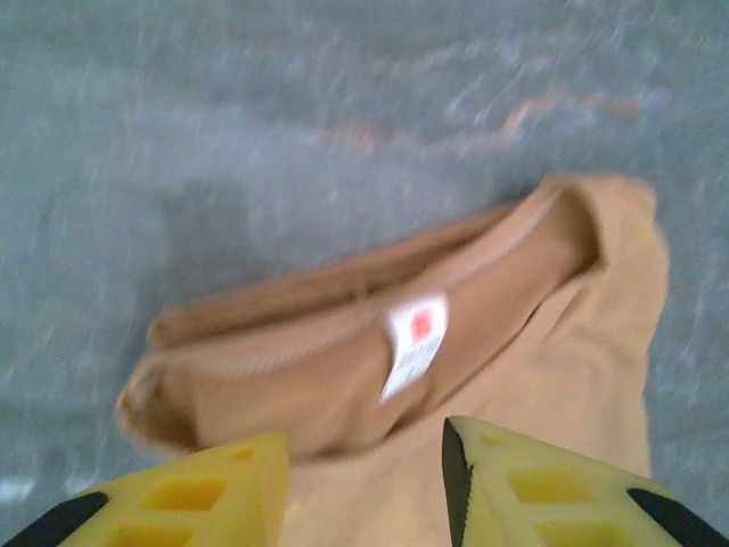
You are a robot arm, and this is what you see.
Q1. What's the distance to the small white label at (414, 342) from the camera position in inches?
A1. 5.9

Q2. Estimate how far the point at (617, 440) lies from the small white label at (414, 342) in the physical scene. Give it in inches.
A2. 6.0

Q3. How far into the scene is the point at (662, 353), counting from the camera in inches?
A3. 9.8

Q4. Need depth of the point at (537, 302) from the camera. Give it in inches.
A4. 7.4

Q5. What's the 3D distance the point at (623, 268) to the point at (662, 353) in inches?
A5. 3.6

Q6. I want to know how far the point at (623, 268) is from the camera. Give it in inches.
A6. 7.6

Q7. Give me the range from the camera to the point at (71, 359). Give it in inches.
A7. 6.1

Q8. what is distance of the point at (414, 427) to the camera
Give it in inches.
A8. 6.5

